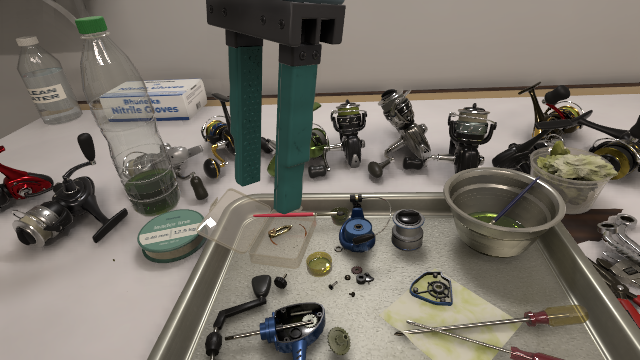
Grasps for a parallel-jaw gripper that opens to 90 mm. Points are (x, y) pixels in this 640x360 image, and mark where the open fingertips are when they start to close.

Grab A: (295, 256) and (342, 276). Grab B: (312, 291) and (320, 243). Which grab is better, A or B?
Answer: B

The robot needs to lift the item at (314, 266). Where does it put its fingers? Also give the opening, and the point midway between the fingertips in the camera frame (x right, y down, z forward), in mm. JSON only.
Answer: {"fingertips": [[297, 268], [340, 263]], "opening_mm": 52, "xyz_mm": [-1, 103, 440]}

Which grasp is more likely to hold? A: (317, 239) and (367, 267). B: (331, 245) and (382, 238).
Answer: B

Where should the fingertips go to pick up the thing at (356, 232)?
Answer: [[330, 242], [383, 241]]

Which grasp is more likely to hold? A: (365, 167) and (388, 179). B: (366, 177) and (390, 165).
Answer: A

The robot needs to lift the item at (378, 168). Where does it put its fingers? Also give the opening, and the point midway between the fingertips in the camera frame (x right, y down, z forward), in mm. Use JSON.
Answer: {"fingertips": [[365, 166], [392, 176]], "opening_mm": 54, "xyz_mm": [96, -14, 607]}

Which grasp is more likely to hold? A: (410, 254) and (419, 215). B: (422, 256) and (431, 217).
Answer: A

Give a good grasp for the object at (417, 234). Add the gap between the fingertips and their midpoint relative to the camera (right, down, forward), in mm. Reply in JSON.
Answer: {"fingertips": [[378, 218], [428, 252]], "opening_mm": 85, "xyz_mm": [100, 67, 453]}

